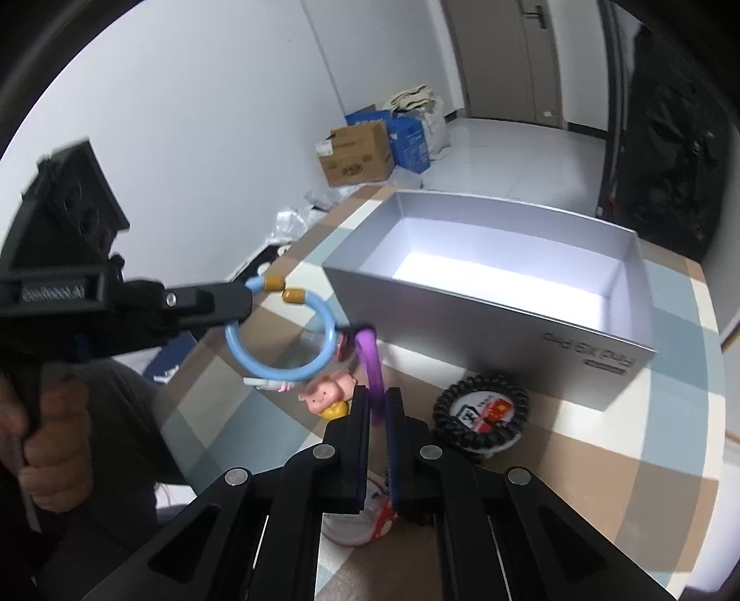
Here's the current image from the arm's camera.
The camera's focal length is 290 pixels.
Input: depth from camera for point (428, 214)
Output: 20.5 centimeters
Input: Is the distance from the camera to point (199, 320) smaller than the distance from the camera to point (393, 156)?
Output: yes
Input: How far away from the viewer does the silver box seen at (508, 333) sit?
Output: 12.3 centimeters
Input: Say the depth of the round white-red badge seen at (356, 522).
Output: 11.9 centimeters
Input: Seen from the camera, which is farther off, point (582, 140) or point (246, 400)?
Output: point (582, 140)
